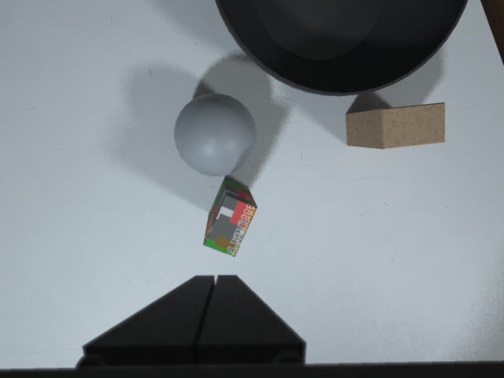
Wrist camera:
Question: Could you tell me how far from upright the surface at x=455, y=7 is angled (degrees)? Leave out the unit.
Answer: 6

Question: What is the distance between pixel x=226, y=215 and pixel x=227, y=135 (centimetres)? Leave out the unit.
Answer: 5.5

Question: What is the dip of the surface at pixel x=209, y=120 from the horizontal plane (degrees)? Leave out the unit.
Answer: 22

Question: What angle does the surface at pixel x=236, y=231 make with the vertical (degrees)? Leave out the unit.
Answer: 90

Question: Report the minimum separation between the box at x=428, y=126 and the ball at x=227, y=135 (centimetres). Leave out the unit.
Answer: 8.2

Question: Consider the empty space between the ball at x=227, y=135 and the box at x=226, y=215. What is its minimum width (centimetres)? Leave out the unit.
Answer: 0.5

